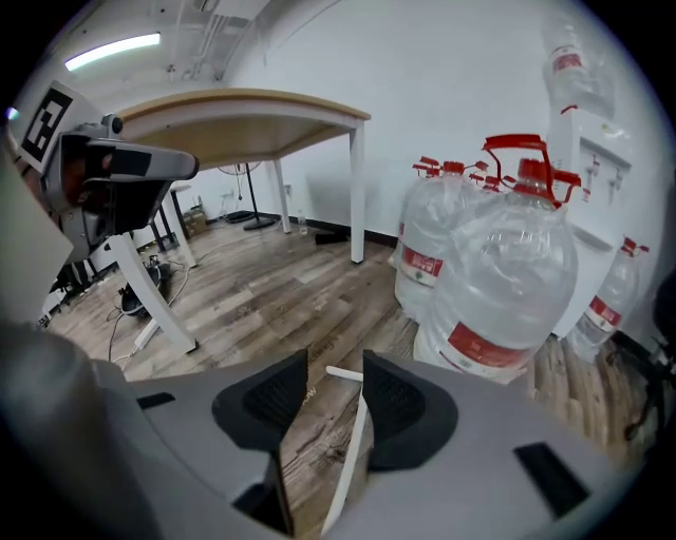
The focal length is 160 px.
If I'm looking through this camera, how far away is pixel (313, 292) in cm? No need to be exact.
69 cm
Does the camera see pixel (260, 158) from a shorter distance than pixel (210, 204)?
yes
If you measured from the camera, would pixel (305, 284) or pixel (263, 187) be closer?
pixel (305, 284)
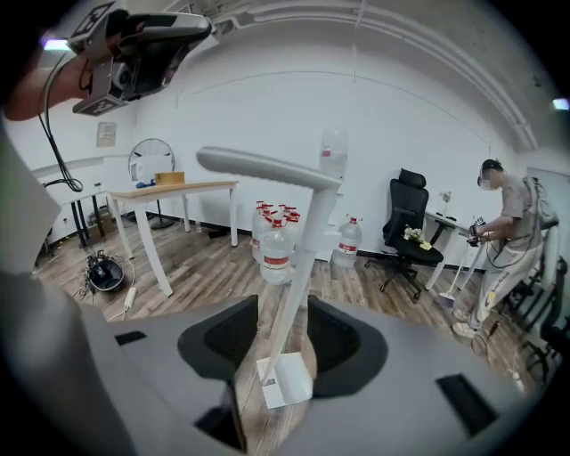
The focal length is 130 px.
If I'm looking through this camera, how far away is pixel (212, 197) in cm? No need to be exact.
175 cm
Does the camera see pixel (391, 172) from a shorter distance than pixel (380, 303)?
no
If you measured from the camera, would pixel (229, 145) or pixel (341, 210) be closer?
pixel (341, 210)
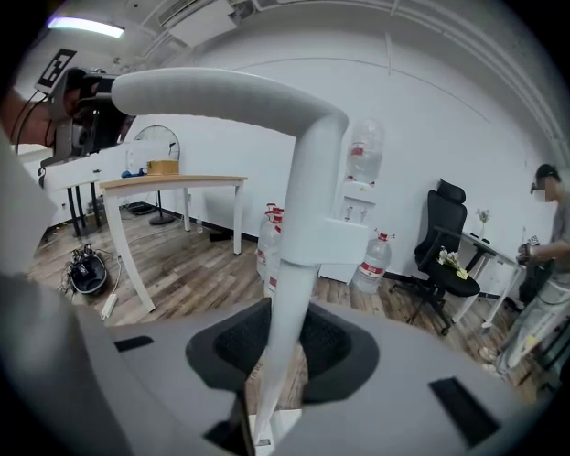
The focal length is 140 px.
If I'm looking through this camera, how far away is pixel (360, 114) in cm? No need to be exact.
92 cm
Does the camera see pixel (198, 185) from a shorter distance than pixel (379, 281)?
yes
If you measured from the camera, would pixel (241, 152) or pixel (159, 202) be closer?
pixel (241, 152)
